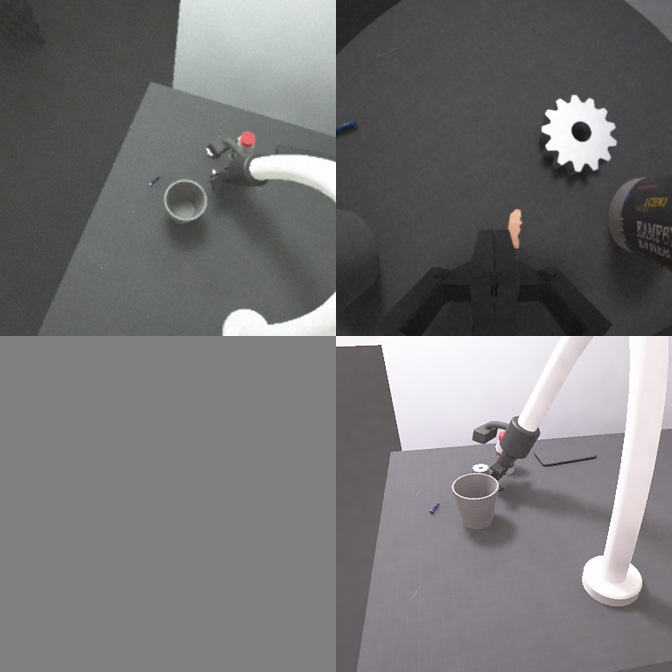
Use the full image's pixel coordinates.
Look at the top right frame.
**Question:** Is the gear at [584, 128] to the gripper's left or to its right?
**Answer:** Right.

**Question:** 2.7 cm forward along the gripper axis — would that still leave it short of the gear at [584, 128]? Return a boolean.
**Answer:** False

